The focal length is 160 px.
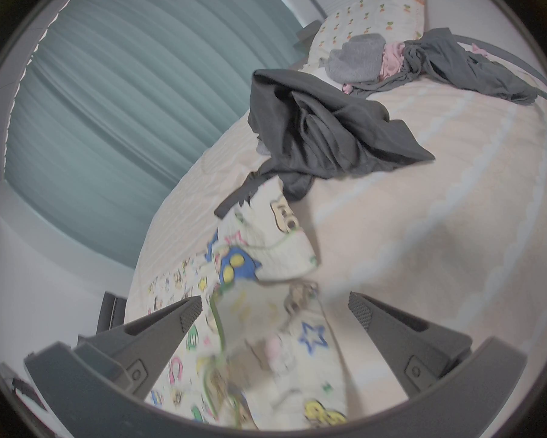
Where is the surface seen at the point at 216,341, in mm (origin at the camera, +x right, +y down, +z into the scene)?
(-74, 160, 164)

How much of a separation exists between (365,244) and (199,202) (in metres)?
0.467

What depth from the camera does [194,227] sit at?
39.1 centimetres

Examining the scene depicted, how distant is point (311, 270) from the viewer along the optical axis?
0.146 meters

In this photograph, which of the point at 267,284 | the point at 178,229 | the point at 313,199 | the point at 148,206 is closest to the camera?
the point at 267,284

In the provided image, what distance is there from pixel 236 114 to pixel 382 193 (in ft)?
4.261

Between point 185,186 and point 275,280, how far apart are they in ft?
2.681

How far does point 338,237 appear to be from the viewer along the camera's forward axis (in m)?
0.147

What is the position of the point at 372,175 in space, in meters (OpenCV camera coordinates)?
(0.111, -0.049, 0.155)

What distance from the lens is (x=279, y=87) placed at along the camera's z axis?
12.9 centimetres

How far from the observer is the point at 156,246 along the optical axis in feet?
1.983

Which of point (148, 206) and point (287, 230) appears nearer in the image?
point (287, 230)

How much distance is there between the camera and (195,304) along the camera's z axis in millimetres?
83

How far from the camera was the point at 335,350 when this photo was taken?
0.320 ft

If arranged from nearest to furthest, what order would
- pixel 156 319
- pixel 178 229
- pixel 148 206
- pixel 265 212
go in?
pixel 156 319, pixel 265 212, pixel 178 229, pixel 148 206

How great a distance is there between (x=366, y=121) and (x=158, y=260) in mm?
678

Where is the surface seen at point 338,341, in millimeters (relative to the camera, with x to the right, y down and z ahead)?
(53, 98, 100)

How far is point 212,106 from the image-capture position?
98.6 centimetres

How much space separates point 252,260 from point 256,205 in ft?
0.196

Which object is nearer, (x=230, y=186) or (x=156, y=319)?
(x=156, y=319)

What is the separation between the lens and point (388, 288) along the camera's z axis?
3.89 inches

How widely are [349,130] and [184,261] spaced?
0.388 m

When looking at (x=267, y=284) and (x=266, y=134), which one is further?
(x=266, y=134)
